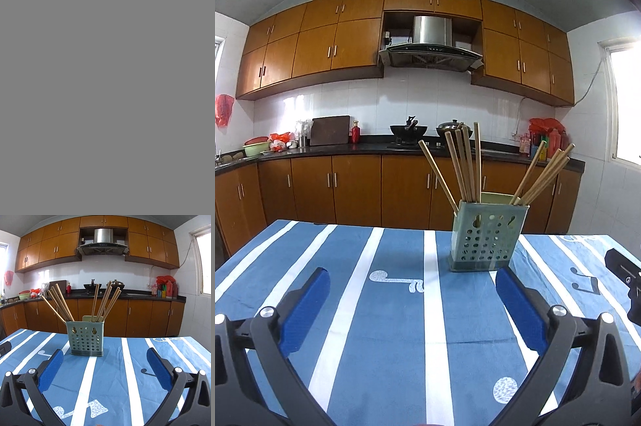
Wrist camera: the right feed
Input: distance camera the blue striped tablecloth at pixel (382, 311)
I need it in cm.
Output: 27.1 centimetres
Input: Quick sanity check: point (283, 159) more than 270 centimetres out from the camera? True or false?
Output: False
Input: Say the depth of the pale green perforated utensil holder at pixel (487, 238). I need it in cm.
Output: 36.1 centimetres
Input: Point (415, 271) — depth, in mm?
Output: 373 millimetres
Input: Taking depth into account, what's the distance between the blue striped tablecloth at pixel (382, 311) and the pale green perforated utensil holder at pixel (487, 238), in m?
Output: 0.224 metres
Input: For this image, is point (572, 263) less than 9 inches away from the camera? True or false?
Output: False
